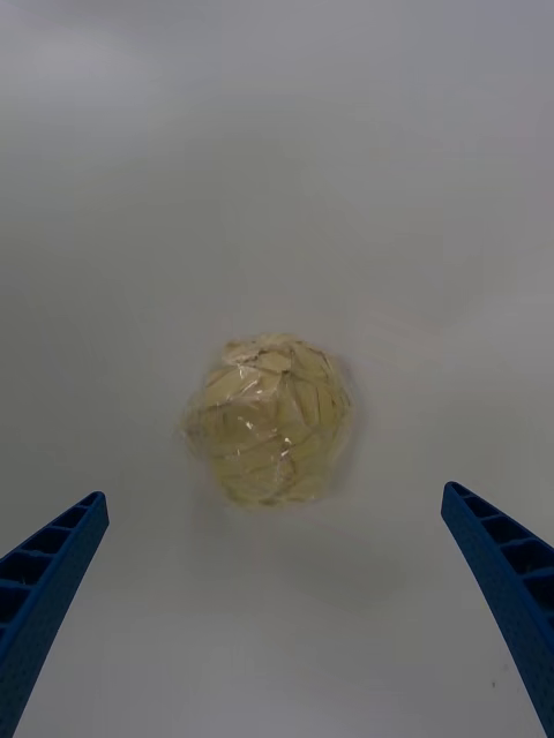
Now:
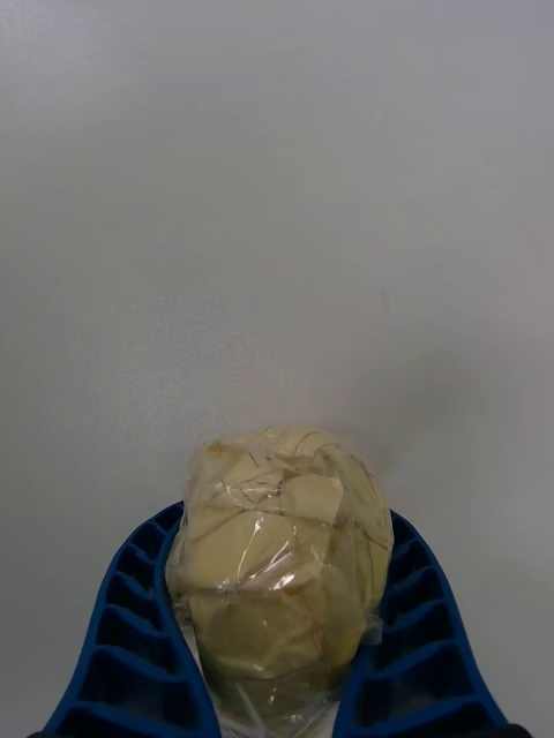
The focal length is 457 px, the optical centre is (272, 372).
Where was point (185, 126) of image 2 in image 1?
[224, 142]
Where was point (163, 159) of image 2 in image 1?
[209, 166]
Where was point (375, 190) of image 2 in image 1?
[357, 183]
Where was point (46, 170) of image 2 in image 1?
[129, 175]
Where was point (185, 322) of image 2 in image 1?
[223, 276]
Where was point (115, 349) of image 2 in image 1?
[176, 295]
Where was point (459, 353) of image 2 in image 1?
[417, 296]
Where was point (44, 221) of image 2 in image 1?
[128, 210]
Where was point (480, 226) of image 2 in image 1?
[433, 207]
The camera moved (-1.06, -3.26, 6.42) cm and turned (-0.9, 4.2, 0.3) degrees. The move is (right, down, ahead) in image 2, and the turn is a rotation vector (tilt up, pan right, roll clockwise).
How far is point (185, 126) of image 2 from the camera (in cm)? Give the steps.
Match in image 1: (224, 142)
Lens distortion: small
Corrected for the turn = (224, 142) rotated by (0.9, -4.2, -0.3) degrees = (188, 131)
Parallax in y = 131 - 126 = 5 px, too small to triangulate
Depth ≈ 15.6 cm
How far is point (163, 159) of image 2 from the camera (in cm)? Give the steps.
Match in image 1: (209, 166)
Lens distortion: small
Corrected for the turn = (209, 166) rotated by (0.9, -4.2, -0.3) degrees = (173, 155)
Parallax in x = 173 - 163 = 10 px
Pixels from centre = 173 - 272 = -99 px
Depth = (focal length * move right - pixels from centre * move ahead) / parallax = (457 * (-1.06) - (-99) * 6.42) / 10 = (-484.42 - (-635.58)) / 10 = 151.16 / 10 = 15.1 cm
